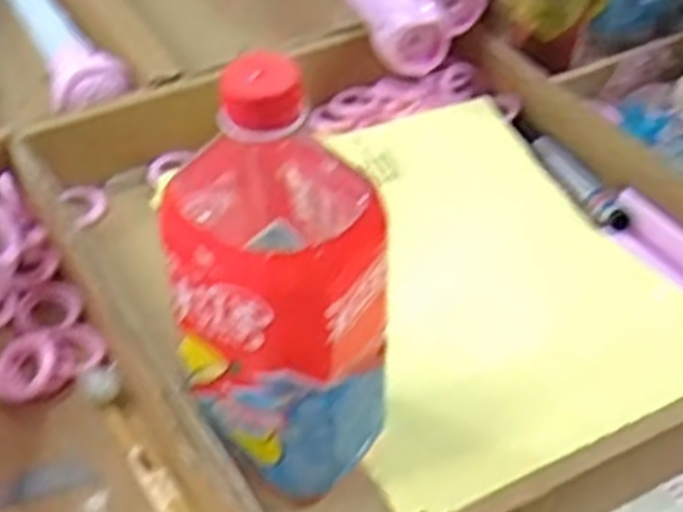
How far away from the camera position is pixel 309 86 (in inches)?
29.12

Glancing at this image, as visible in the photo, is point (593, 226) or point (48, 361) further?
point (593, 226)

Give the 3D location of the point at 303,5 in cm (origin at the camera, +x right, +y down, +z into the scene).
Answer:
(-3.2, -20.8, 83.0)

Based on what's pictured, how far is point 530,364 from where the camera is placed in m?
0.586

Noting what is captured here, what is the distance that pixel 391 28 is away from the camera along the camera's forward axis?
666mm

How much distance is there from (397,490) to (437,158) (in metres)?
0.245

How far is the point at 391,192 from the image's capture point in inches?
25.65

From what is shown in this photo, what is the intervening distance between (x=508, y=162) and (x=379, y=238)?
0.277 m

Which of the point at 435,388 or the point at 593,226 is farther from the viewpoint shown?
the point at 593,226

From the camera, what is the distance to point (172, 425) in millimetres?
465

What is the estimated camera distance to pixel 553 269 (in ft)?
2.034

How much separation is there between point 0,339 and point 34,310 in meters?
0.025

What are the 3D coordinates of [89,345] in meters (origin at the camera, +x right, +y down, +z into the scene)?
(-0.140, 0.050, 0.548)

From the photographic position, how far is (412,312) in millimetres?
596

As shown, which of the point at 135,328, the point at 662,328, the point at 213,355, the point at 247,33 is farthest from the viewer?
the point at 247,33

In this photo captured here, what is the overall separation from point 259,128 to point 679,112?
440 millimetres

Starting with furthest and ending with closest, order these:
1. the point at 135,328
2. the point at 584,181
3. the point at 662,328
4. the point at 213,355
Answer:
the point at 584,181, the point at 662,328, the point at 135,328, the point at 213,355

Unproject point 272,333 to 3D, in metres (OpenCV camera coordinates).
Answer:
(-0.028, 0.031, 0.402)

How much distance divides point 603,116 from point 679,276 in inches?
5.44

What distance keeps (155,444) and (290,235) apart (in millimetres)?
129

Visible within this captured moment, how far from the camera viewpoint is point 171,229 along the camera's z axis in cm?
40.8

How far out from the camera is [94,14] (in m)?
0.733

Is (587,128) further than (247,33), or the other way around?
(247,33)
